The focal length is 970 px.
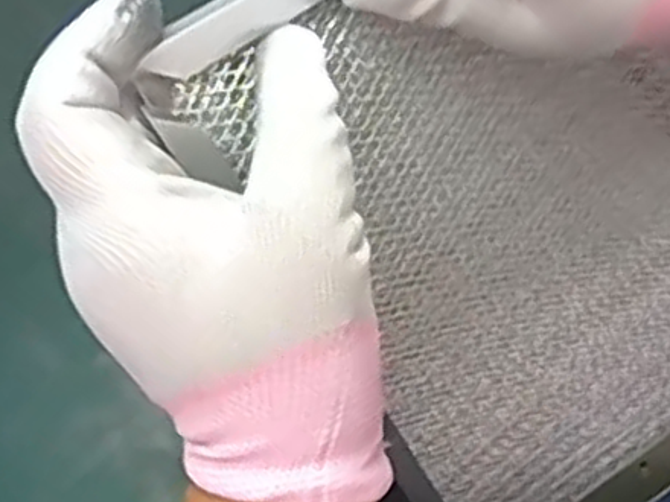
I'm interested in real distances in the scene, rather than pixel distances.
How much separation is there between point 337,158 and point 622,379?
0.227 meters

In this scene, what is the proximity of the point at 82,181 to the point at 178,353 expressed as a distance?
0.156 ft

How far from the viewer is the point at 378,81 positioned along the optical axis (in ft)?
1.009

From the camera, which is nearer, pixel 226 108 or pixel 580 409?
pixel 226 108

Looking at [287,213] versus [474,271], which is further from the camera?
[474,271]

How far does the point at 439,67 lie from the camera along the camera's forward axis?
0.316m

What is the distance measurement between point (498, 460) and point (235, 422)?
195 millimetres

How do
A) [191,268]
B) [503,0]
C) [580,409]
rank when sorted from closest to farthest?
[191,268], [503,0], [580,409]

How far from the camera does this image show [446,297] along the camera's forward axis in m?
0.360

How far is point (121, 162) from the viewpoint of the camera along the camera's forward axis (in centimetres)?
25.0

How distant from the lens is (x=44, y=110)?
9.84 inches

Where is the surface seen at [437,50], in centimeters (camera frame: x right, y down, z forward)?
(3.3, -6.3, 31.3)

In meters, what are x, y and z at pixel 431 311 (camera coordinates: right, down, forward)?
(0.036, 0.022, 0.359)

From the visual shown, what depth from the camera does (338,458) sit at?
0.264m

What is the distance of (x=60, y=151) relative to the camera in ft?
0.815

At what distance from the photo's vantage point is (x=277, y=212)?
10.08 inches

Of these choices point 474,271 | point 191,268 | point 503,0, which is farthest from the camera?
point 474,271

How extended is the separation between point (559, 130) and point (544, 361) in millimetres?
105

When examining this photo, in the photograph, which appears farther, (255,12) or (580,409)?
(580,409)

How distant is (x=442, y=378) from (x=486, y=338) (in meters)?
0.024

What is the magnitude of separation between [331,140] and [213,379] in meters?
0.070

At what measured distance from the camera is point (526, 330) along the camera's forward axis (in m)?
0.390

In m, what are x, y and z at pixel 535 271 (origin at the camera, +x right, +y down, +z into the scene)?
(0.078, 0.008, 0.376)
